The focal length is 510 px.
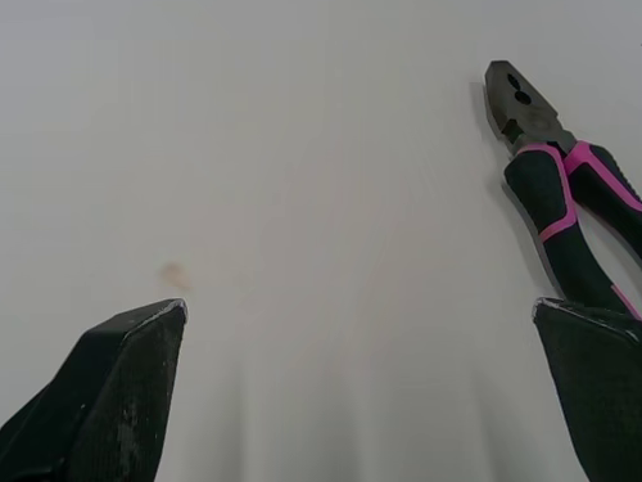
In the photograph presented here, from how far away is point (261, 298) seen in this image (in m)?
0.169

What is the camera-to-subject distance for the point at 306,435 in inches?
5.72

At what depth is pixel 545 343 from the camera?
96mm

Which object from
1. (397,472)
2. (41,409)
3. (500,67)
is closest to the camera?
(41,409)

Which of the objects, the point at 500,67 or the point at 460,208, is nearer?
the point at 460,208

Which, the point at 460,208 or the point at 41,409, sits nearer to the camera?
the point at 41,409

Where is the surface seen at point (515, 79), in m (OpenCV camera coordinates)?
(0.090, -0.075, 0.236)

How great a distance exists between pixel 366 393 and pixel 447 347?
0.104 ft

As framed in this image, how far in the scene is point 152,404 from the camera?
79 millimetres

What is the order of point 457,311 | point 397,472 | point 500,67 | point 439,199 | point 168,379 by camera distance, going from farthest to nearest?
point 500,67
point 439,199
point 457,311
point 397,472
point 168,379

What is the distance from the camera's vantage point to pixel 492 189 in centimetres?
20.6

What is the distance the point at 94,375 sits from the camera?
0.211 ft

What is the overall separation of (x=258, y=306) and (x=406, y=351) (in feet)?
0.167

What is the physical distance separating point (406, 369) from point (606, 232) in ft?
0.350

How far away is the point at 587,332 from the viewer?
0.081 meters

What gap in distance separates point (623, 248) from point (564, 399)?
132 millimetres

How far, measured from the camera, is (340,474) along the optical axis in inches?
5.50

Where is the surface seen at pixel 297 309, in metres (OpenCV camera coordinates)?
(-0.008, 0.023, 0.168)

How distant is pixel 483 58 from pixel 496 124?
49mm

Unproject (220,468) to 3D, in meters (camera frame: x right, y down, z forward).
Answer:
(-0.029, 0.065, 0.139)

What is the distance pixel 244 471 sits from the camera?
0.139m

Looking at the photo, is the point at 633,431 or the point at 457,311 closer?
the point at 633,431

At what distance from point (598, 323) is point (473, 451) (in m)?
0.082
